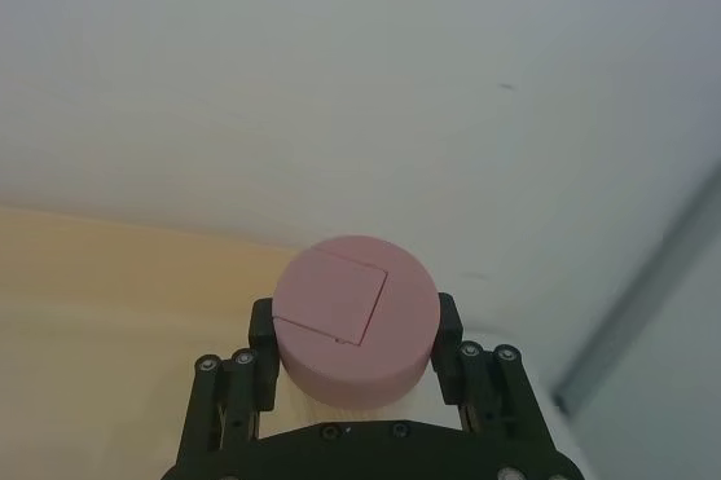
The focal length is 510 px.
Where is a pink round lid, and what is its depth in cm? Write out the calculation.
Location: (355, 300)
Edges: (356, 237), (356, 408)
Apparent size = 408 − 237 = 171 px
Actual size ≈ 5.3 cm
Depth = focal length × actual size ÷ apparent size = 510 × 5.3 ÷ 171 = 15.8 cm
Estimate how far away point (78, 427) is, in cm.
29.0
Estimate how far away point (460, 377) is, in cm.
14.7
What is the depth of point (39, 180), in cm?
34.9
